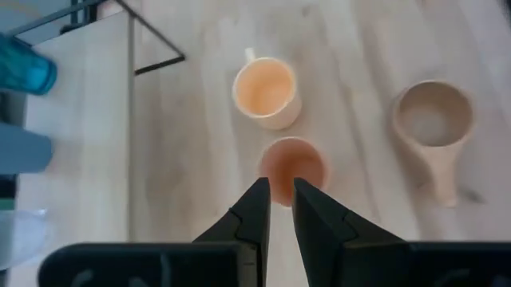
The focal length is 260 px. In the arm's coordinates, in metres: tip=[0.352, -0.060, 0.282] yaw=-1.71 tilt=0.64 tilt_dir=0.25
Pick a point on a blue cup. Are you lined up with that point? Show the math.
Blue cup: at (27, 70)
Spot straight below the gripper: (320, 203)
Offset right in the image ≈ -0.382 m
Offset up in the image ≈ 0.184 m
Image right, in the arm's axes = (cos(yaw), sin(yaw)) = (cos(-1.71), sin(-1.71)) = (-0.139, -0.990)
Image up, in the arm's axes = (-sin(yaw), cos(yaw)) = (0.990, -0.139)
Move = offset right × image right + offset up × image up = -0.382 × (-0.139, -0.990) + 0.184 × (0.990, -0.139) = (0.235, 0.353) m
Goal = tip + move = (0.352, -0.060) + (0.235, 0.353) = (0.587, 0.293) m
Distance to move = √(0.235² + 0.353²) = 0.424 m
Lined up (within 0.02 m)? 0.424 ≥ 0.02, so no
